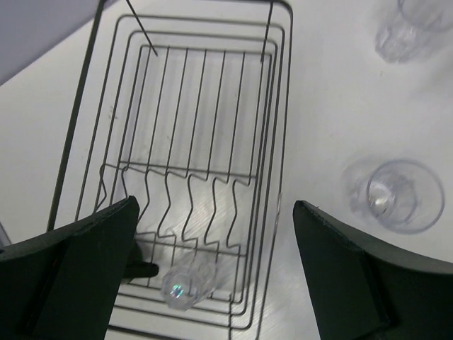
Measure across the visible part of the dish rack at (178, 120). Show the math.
Physical span ~ 35.0 cm
Opposite edges: (62, 158), (282, 174)
Span in the image = sqrt((282 - 62)**2 + (174 - 158)**2) = 221 px
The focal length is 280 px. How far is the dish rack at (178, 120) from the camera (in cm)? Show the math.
Depth = focal length * physical span / span in the image = 280 * 35.0 / 221 = 44.3 cm
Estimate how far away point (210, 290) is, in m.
0.35
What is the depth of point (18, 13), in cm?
41.5
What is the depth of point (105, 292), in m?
0.11
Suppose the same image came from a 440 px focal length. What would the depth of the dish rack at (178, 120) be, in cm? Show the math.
Depth = focal length * physical span / span in the image = 440 * 35.0 / 221 = 69.7 cm
